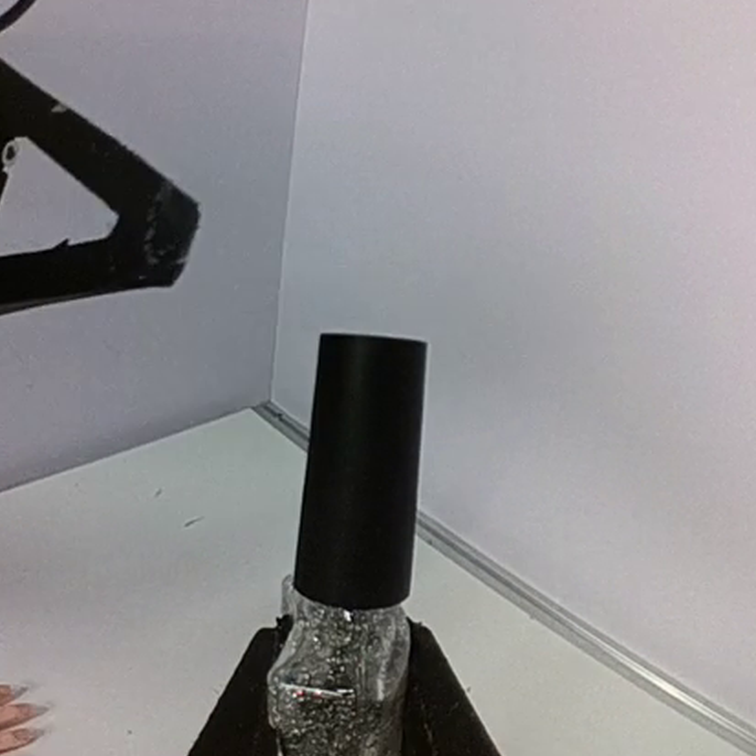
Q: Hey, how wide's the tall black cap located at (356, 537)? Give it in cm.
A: 1.4 cm
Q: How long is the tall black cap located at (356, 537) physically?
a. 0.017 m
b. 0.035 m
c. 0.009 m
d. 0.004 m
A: b.
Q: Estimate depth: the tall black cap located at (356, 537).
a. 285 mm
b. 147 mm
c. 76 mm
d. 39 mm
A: c.
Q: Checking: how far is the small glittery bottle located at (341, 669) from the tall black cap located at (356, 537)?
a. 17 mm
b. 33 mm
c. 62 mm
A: a.
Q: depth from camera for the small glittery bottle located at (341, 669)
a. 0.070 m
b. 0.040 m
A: a.
